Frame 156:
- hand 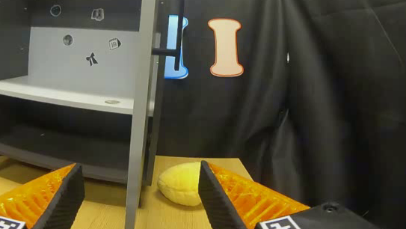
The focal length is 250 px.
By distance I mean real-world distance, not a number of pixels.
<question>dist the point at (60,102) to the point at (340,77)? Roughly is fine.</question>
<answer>Around 100 centimeters</answer>
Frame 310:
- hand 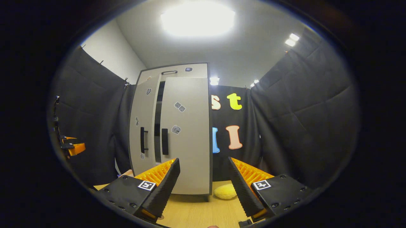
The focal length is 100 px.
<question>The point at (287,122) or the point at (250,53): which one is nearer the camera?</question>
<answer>The point at (287,122)</answer>
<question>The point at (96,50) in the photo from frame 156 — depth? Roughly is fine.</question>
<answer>Around 76 centimeters</answer>
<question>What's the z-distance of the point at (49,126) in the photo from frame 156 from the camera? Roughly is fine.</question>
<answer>Around 76 centimeters</answer>
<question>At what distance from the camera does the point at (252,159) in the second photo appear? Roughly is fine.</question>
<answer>Around 99 centimeters</answer>
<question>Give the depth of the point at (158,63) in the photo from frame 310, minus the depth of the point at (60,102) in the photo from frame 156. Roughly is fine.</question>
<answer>172 centimeters</answer>
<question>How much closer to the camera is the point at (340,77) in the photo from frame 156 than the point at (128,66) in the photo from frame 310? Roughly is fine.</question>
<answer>69 centimeters</answer>
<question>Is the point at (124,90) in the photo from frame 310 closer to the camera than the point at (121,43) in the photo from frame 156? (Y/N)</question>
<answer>N</answer>
